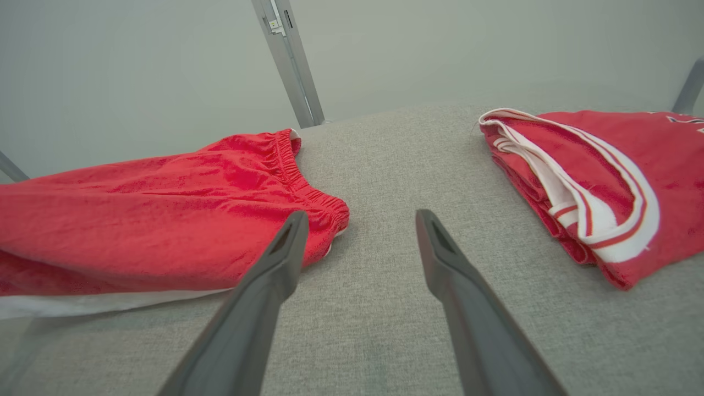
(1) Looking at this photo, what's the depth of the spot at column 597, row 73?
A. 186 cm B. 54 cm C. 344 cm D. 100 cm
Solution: B. 54 cm
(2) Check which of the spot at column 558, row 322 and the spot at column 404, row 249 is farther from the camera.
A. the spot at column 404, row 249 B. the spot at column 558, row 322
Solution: A. the spot at column 404, row 249
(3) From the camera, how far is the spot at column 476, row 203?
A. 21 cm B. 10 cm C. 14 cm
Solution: A. 21 cm
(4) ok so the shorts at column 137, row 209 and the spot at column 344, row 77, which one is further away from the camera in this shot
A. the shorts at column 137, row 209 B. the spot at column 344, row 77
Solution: B. the spot at column 344, row 77
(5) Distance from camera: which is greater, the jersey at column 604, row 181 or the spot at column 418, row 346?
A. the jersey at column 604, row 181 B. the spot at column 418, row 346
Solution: A. the jersey at column 604, row 181
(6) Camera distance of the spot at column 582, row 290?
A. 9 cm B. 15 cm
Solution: B. 15 cm
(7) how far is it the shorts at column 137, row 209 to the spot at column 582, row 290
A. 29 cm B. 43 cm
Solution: A. 29 cm
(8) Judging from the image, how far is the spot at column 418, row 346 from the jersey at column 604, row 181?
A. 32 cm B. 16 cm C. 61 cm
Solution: B. 16 cm
